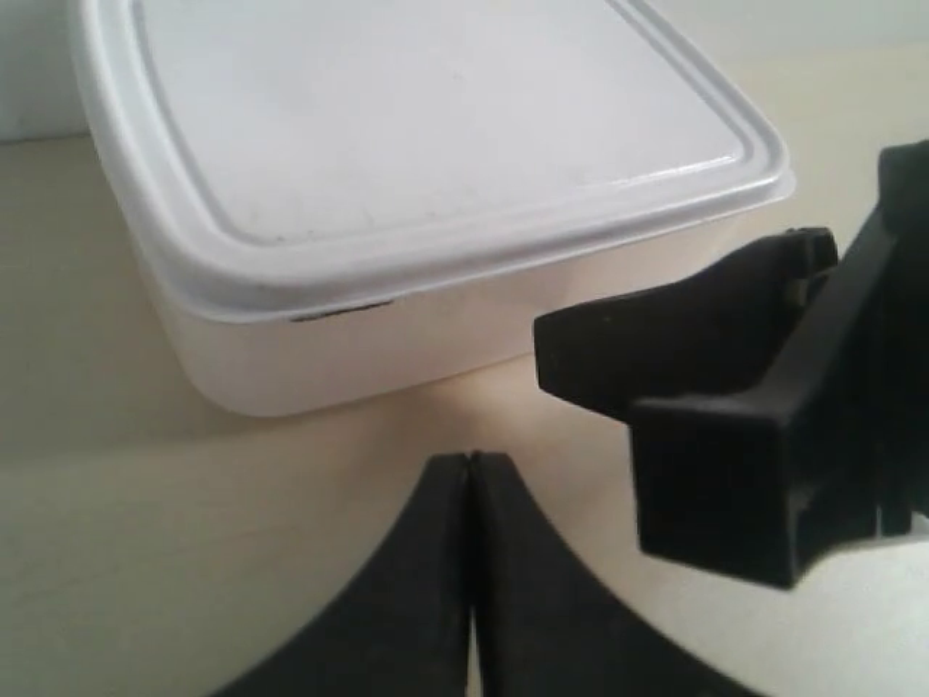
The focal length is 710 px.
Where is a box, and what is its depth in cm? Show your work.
Pixel: (421, 189)
Opposite edges: (121, 208), (754, 208)
Size in the image = 754 − 121 = 633 px
Actual size ≈ 16.5 cm
Depth = focal length × actual size / size in the image = 710 × 16.5 / 633 = 18.5 cm
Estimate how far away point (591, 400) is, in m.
0.16
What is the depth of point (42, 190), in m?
0.23
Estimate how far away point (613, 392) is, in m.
0.16
